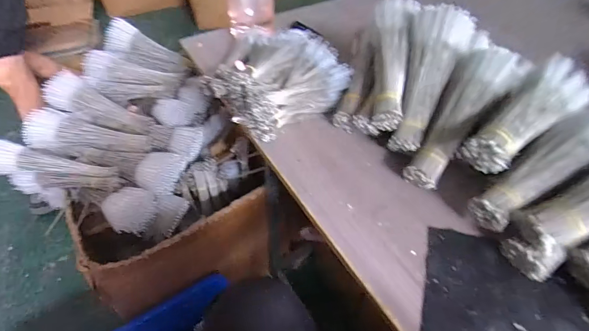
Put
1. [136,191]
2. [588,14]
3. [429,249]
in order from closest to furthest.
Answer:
[429,249]
[136,191]
[588,14]

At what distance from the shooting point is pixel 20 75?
111.1 cm

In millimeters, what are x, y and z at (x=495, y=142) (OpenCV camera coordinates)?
(257, -29, 471)

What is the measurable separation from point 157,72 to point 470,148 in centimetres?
87.2

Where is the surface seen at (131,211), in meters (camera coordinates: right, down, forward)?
(-0.362, 0.103, 0.745)

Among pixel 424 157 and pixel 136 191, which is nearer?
pixel 424 157

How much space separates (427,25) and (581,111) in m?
0.256

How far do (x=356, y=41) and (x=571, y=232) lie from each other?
19.67 inches

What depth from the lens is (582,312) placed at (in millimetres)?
446

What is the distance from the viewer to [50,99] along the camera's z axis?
91.6 cm

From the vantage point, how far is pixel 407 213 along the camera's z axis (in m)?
0.540

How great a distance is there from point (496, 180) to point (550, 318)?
18.9 cm

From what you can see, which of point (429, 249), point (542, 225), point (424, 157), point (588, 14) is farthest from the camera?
point (588, 14)

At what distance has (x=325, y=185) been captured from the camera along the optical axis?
57.2 centimetres

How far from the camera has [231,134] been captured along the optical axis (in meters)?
1.048

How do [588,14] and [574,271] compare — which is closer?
[574,271]

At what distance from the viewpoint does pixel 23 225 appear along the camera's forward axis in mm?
1258

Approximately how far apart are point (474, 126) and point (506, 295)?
257 mm

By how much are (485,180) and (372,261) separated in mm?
224

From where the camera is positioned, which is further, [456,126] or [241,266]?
[241,266]

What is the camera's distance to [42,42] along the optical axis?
1522mm

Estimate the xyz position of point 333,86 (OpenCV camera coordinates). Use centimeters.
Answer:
(7.4, -15.3, 68.9)

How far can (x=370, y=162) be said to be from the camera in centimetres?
61.7
